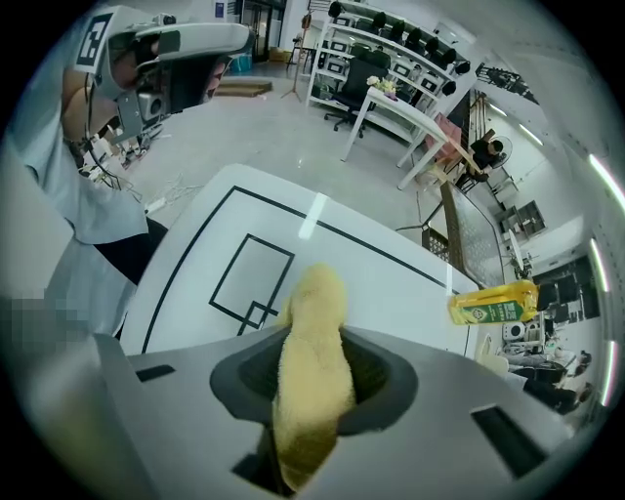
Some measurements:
Roughly how far is the point at column 405, row 147 from the point at column 317, row 144 in the actual scene? Roughly is fine. Don't use digits. -> one hundred eighty centimetres
how much further is the point at column 371, row 123 than the point at column 396, row 161 from the cam
Roughly is fine. Don't use digits. -> thirty-five centimetres
distance from camera to the point at column 375, row 276? Roughly is fine. Don't use digits. -> twenty centimetres
